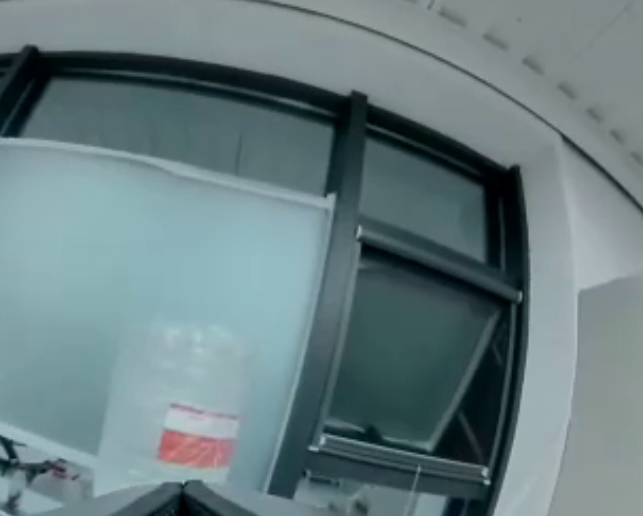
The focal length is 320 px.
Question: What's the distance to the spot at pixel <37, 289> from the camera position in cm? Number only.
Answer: 85.6

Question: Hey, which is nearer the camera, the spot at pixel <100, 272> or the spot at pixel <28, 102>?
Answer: spot at pixel <100, 272>

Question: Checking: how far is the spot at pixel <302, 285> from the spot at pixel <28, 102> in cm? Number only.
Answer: 163.8

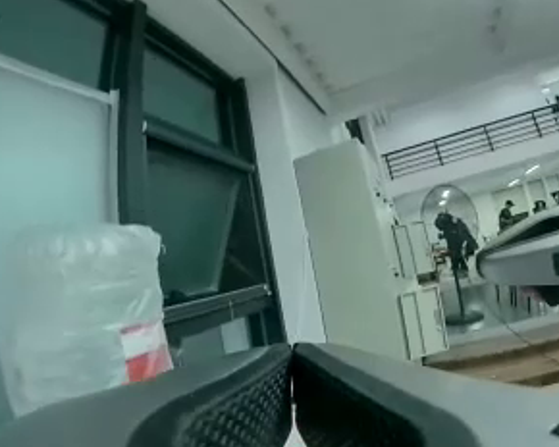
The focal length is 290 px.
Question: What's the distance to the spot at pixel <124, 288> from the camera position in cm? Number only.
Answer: 39.3

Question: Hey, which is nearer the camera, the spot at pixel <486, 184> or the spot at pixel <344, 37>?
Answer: spot at pixel <344, 37>

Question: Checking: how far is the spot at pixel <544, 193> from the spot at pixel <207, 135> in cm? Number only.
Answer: 722.3

